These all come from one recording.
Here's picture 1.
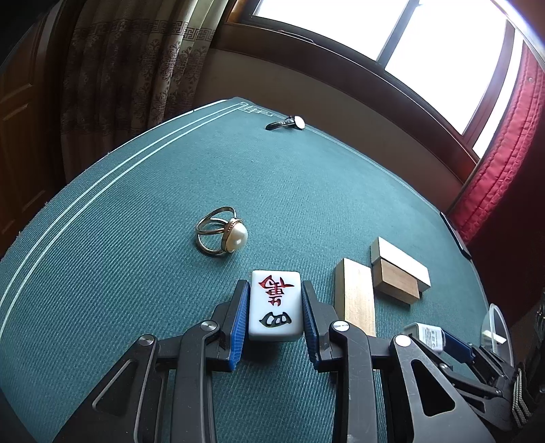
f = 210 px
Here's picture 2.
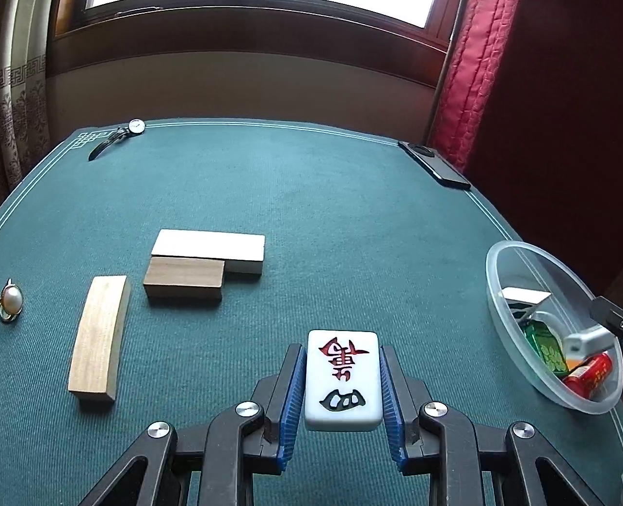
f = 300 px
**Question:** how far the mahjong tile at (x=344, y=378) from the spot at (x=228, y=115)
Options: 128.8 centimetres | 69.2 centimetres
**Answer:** 69.2 centimetres

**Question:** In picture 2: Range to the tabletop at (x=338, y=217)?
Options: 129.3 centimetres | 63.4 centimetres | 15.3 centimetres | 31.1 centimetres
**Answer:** 31.1 centimetres

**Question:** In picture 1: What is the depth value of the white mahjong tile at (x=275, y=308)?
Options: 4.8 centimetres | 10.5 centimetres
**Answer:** 10.5 centimetres

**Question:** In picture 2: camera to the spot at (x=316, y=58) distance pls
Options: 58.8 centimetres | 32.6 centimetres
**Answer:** 58.8 centimetres

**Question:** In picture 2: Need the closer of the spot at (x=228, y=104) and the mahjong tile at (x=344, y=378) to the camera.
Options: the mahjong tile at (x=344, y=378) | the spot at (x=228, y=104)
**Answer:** the mahjong tile at (x=344, y=378)

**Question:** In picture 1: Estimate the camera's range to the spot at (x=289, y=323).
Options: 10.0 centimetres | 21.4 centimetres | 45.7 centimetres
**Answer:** 10.0 centimetres

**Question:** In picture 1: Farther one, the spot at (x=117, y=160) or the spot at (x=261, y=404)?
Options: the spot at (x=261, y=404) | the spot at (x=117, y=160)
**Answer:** the spot at (x=117, y=160)

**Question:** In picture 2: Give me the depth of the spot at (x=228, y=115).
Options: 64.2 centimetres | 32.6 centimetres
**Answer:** 64.2 centimetres

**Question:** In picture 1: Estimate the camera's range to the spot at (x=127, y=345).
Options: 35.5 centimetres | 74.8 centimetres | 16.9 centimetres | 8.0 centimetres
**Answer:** 8.0 centimetres

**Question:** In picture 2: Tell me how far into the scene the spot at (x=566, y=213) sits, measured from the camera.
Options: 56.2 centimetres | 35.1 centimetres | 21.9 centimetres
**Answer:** 56.2 centimetres

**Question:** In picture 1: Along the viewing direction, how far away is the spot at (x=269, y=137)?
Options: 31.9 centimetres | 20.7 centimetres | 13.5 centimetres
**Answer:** 31.9 centimetres

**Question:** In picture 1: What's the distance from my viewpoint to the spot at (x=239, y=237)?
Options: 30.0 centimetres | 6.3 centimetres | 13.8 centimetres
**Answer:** 13.8 centimetres

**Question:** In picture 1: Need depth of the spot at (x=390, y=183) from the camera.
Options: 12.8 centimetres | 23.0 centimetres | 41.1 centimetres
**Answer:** 41.1 centimetres

